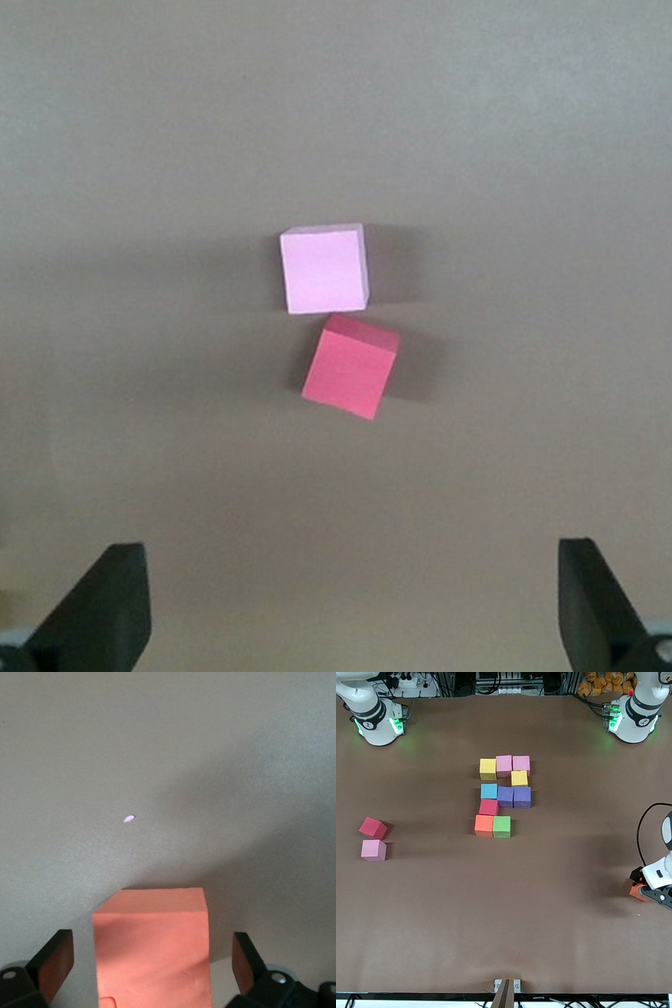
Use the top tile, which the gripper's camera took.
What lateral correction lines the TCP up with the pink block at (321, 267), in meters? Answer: 0.045 m left
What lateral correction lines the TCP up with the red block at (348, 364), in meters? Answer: 0.026 m left
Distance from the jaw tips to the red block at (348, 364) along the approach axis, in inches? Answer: 15.0 in
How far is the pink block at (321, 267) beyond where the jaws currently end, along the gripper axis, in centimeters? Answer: 36.9 cm
